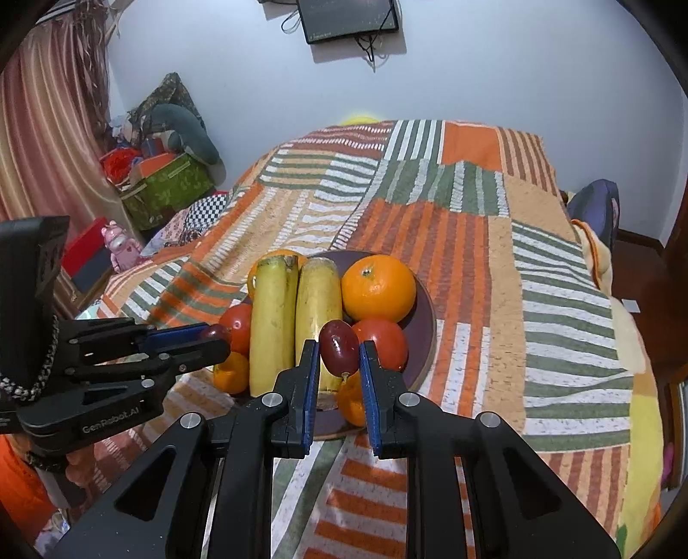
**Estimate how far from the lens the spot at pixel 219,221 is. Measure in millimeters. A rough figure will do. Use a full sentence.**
The scene depth at the spot at pixel 219,221 is 361 mm.

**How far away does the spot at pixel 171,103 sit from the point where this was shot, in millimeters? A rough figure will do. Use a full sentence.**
In camera coordinates, the spot at pixel 171,103 has a depth of 1039 mm.

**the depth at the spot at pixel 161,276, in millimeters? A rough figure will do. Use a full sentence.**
The photo places the spot at pixel 161,276 at a depth of 354 mm.

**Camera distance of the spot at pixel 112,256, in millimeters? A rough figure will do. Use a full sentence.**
The distance between the lens and the spot at pixel 112,256 is 713 mm.

